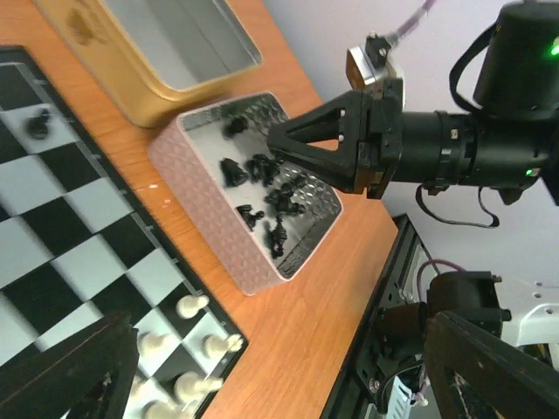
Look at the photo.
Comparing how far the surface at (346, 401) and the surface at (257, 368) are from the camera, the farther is the surface at (346, 401).
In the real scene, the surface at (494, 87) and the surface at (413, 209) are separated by 50.8 cm, point to point.
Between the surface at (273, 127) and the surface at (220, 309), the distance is 15.5 cm.
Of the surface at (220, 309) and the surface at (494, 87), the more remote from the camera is the surface at (220, 309).
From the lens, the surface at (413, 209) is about 70.3 cm away.
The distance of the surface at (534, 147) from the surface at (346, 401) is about 29.9 cm.
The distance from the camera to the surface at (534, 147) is 23.7 cm.
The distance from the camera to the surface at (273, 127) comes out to 28.4 cm.
